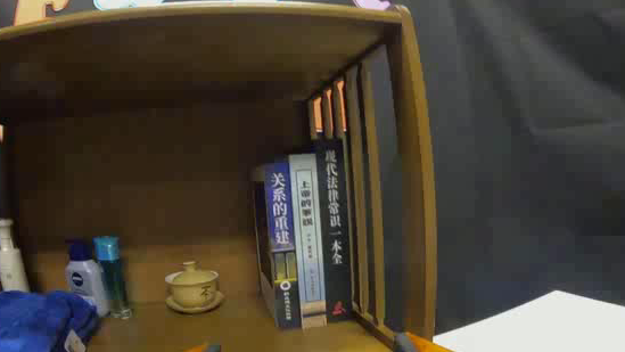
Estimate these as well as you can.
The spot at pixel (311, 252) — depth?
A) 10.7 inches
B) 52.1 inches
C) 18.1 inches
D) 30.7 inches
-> C
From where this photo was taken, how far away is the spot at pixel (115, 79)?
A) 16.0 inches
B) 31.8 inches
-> A
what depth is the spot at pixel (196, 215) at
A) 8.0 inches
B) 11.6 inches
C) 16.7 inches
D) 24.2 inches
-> D
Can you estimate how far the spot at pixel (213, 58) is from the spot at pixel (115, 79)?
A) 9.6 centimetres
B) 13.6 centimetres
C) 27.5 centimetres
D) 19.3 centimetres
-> B
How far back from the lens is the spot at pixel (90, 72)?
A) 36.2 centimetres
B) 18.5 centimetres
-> A
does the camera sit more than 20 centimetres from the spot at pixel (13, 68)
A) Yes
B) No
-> A
